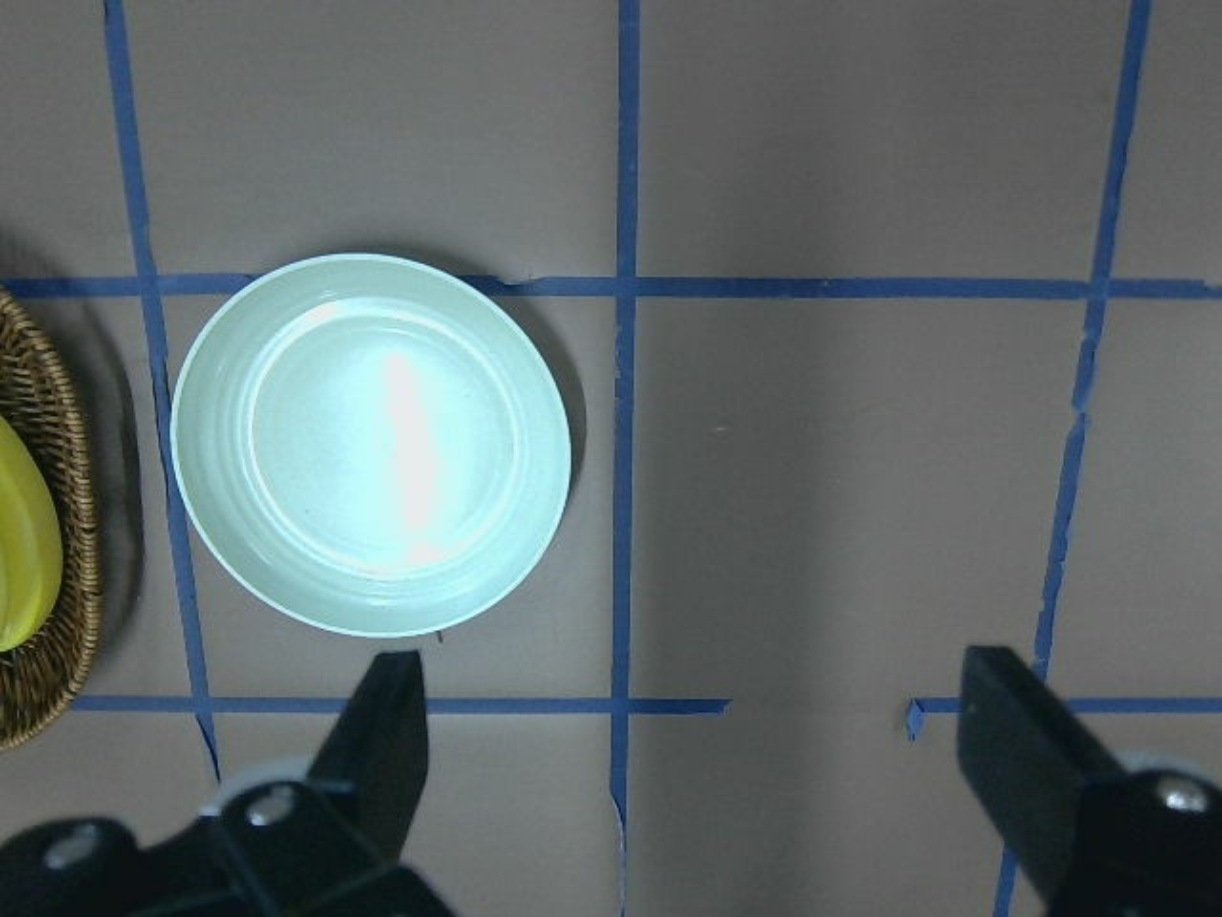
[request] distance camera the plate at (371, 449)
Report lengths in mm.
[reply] 465
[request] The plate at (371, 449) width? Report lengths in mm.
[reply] 198
